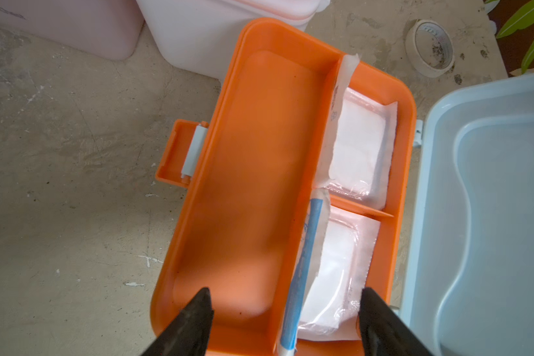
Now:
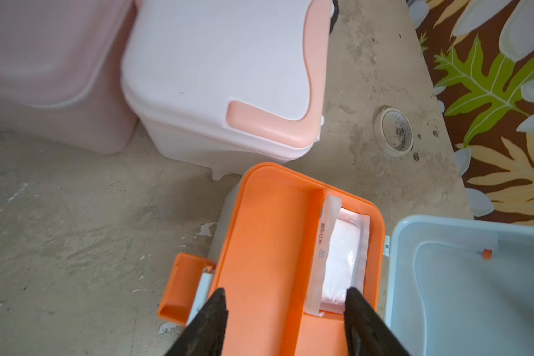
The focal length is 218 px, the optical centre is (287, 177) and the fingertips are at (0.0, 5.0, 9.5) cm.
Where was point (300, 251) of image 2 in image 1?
[311, 136]
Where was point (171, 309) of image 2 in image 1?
[171, 173]
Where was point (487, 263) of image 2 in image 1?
out of view
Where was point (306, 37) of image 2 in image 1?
out of view
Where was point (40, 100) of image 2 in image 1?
out of view
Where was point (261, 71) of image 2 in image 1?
out of view
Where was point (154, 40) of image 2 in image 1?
out of view
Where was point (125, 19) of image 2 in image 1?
out of view
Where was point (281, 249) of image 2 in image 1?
[289, 130]
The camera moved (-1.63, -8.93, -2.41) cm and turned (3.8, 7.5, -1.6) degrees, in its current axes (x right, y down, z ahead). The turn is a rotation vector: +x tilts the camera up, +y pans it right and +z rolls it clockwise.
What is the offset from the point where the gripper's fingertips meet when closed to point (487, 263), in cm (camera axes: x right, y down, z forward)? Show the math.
Match in image 1: out of view, so can't triangulate
Depth ~ 20.4 cm
Right of the camera ~ 18.8 cm
Down from the camera ~ 7.6 cm
Offset = (right, down, depth) - fingertips = (18.8, 7.6, 20.4) - (0.0, 5.0, 9.5) = (18.8, 2.6, 10.9) cm
Would closing now pinch that exact spot? no
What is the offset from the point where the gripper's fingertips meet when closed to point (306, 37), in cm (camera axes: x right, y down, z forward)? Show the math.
Match in image 1: out of view, so can't triangulate
Depth ~ 19.8 cm
Right of the camera ~ 1.7 cm
Down from the camera ~ -11.9 cm
Offset = (right, down, depth) - fingertips = (1.7, -11.9, 19.8) - (0.0, 5.0, 9.5) = (1.7, -16.9, 10.3) cm
Would closing now pinch that exact spot? no
